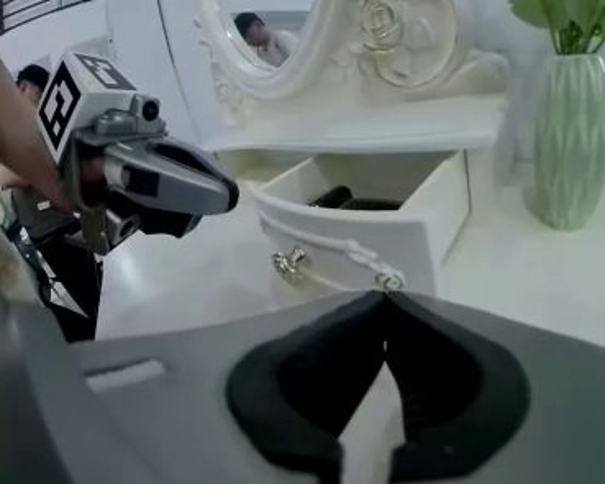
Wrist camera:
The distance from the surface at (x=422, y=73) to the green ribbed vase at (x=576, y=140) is 18.4 cm.
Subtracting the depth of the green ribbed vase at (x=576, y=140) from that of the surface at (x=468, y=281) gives 6.7 cm.
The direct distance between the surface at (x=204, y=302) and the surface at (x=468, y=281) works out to 22.4 cm.
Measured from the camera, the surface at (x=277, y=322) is 9.3 cm away.
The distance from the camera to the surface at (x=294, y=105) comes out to 40.8 cm.
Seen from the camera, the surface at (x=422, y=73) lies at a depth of 20.0 cm.
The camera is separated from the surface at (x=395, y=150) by 14.2 cm.
